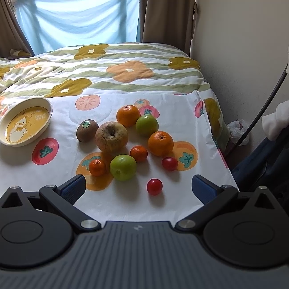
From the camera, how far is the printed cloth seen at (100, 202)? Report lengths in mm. 312 mm.
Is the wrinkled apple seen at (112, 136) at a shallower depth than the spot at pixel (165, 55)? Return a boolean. True
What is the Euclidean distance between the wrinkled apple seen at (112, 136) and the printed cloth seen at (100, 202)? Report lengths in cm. 14.0 cm.
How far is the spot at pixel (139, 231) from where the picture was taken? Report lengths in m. 0.056 m.
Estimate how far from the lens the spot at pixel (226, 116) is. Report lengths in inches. 41.3 in.
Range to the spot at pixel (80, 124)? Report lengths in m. 0.398 m.
